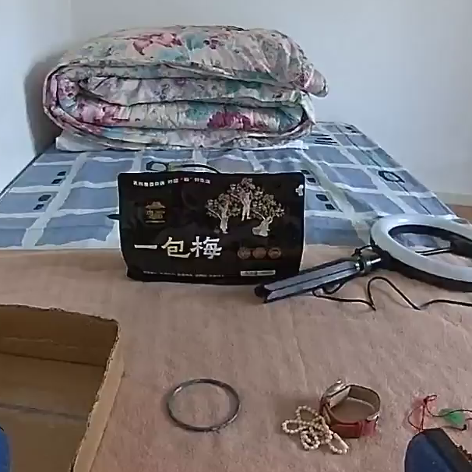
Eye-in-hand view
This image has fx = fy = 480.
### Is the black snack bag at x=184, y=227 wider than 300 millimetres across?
No.

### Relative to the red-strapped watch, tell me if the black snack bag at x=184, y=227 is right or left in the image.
Left.

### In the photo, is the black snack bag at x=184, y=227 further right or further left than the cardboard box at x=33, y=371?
Right.

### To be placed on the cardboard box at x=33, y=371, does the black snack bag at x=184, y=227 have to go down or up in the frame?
Down.

